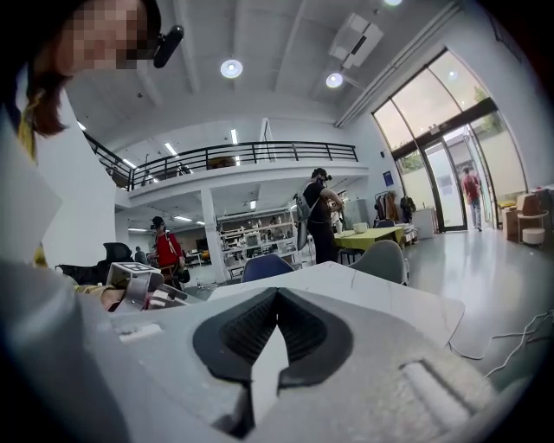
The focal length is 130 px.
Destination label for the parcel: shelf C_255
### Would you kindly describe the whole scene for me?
Several people are spread around a large room with a railed upper level and tall glass doors on the right. A table with a yellow-green cloth stands in the middle, with shelves full of items behind it. In the foreground are dark gripper fingers and a white table with chairs beside it.

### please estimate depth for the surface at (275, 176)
323 centimetres

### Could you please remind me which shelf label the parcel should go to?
Shelf C_255

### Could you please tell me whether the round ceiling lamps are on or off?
They are on.

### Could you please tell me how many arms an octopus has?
An octopus has eight arms.

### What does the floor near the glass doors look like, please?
The floor there is smooth, pale grey and slightly shiny.

